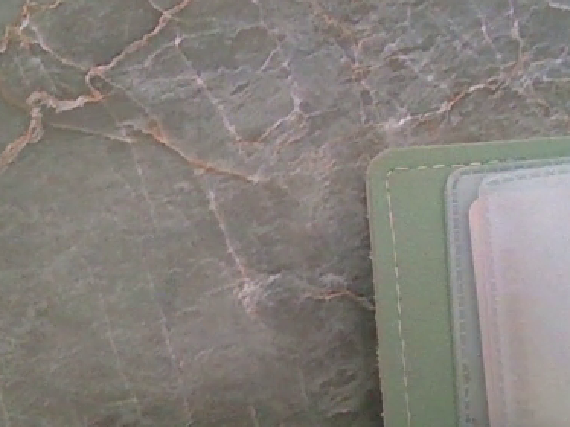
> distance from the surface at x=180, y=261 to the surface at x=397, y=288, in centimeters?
approx 3.9 centimetres
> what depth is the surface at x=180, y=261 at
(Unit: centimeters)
About 10.9 centimetres.
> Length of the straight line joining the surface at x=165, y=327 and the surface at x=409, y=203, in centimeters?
Just about 4.9 centimetres.
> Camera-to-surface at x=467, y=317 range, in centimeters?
That's 9.9 centimetres.
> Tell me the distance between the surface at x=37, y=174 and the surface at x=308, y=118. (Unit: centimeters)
I'd say 5.2 centimetres.
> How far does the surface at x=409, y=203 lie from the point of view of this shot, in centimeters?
Its depth is about 10.4 centimetres.
